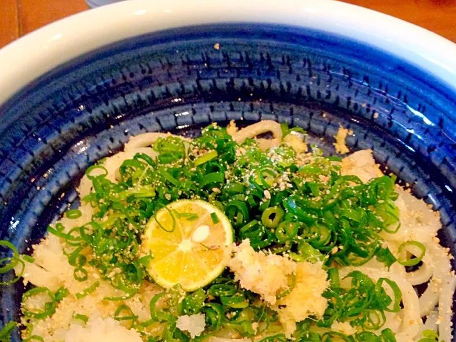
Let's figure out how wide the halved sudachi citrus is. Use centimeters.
My estimate is 3.5 cm.

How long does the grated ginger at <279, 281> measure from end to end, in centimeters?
around 3.7 cm

